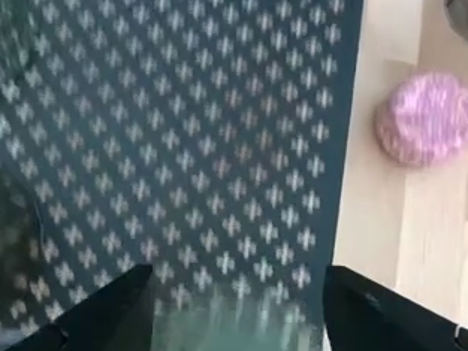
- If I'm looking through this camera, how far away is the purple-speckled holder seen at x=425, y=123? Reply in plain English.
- The purple-speckled holder seen at x=425, y=123 sits about 32.3cm away.
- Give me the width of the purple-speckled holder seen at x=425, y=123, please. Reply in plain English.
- Close to 6.6cm.
